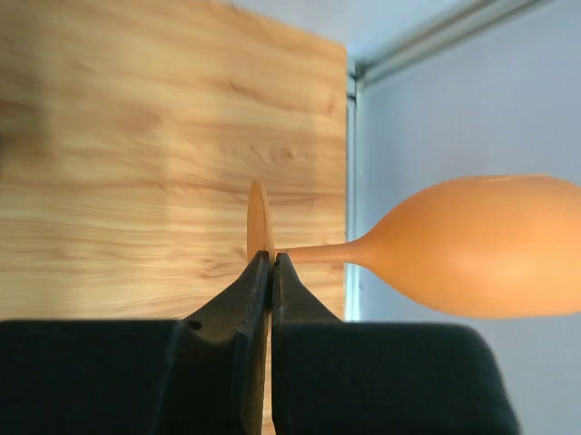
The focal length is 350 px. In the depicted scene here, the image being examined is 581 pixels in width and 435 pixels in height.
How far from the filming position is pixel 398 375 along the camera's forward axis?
0.03 m

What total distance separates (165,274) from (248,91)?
0.21 meters

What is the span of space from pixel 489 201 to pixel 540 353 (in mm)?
234

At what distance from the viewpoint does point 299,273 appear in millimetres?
402

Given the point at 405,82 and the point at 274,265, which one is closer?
the point at 274,265

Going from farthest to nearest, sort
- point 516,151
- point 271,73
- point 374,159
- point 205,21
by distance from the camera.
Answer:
point 374,159 → point 271,73 → point 205,21 → point 516,151

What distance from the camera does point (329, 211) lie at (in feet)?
1.41

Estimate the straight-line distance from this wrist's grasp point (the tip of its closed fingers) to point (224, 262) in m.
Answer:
0.22

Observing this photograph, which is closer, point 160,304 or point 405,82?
point 160,304

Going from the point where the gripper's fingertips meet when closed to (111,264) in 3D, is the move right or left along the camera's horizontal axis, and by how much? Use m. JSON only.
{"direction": "left", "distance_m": 0.147}

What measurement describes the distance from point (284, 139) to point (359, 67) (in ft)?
0.59

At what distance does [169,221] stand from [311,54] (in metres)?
0.26

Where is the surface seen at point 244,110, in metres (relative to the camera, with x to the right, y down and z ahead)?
(-0.046, -0.112, 0.377)

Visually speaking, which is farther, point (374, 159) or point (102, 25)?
point (374, 159)

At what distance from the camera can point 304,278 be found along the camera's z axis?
1.328 ft

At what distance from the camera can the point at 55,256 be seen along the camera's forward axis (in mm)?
284

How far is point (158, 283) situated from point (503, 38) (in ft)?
1.34

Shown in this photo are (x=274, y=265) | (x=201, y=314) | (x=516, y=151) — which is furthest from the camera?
(x=516, y=151)

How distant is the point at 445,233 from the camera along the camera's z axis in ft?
0.52

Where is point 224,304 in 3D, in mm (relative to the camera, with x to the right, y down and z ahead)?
(-16, 23, 89)

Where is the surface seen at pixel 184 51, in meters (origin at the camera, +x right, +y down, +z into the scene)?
(-0.102, -0.162, 0.345)

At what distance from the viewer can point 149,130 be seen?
32.6 centimetres

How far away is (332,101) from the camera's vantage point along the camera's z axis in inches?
17.31

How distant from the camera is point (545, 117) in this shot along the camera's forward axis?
12.28 inches

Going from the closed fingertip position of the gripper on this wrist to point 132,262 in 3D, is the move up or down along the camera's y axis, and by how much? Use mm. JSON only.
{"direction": "down", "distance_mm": 23}

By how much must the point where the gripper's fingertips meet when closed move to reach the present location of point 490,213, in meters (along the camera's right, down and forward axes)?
(0.098, -0.020, 0.009)

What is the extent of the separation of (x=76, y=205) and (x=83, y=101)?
9.0 cm
